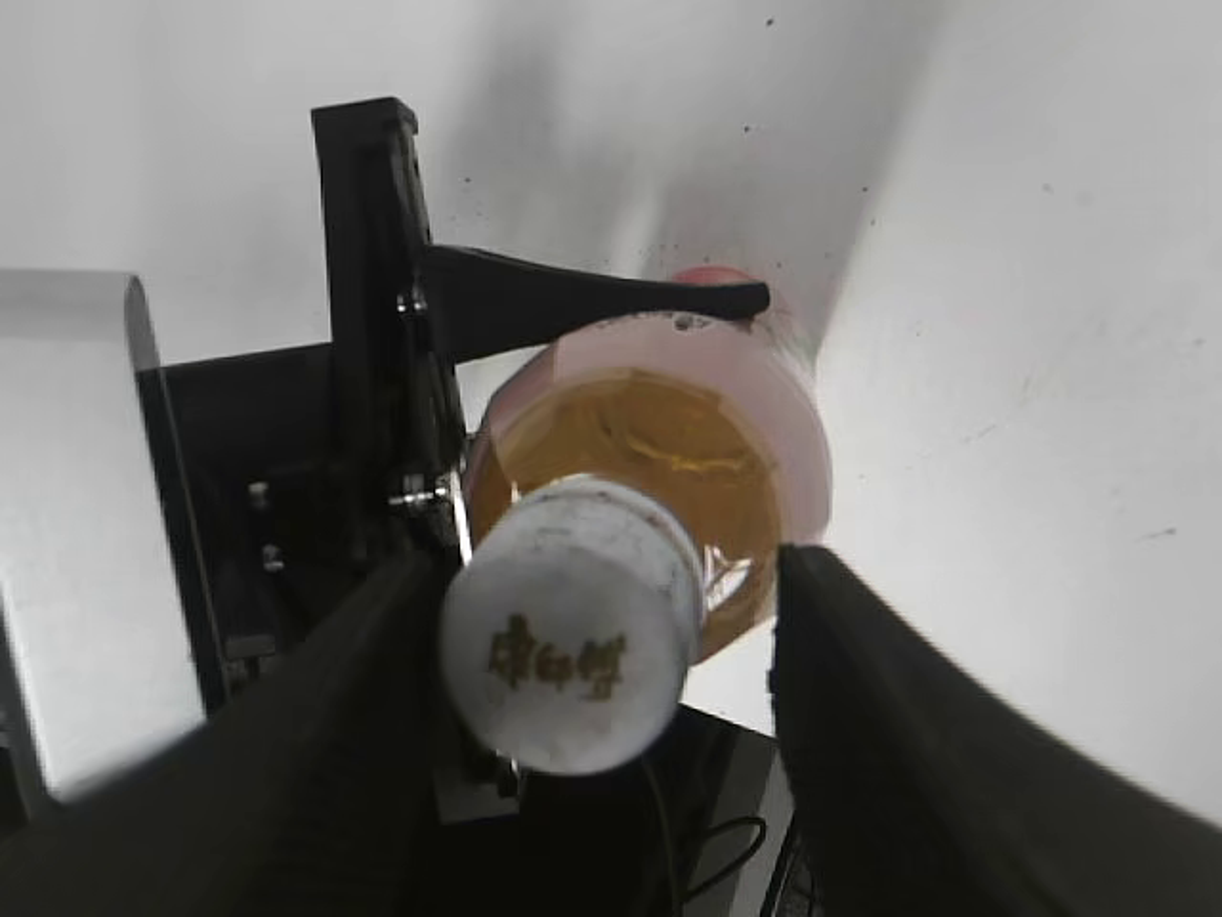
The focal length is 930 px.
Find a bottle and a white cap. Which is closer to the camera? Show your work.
Bottle: pixel (646, 463), depth ≈ 13.1 cm
White cap: pixel (575, 610), depth ≈ 9.4 cm
Depths: 9.4 < 13.1
Closer to the camera: white cap
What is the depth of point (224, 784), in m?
0.071
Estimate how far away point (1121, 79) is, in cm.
26.8
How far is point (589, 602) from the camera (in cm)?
9.4
